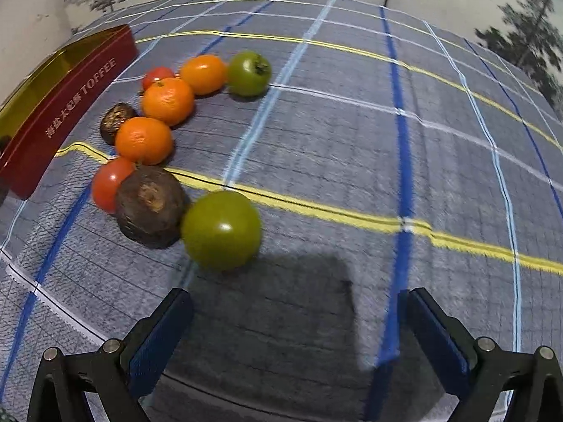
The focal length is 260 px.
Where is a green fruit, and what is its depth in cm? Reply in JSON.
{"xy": [221, 229], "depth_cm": 9.6}
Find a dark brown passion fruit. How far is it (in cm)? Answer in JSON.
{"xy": [151, 201], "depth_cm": 10.5}
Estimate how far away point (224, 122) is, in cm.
16.8
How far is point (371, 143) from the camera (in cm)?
16.6
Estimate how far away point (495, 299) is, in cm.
11.6
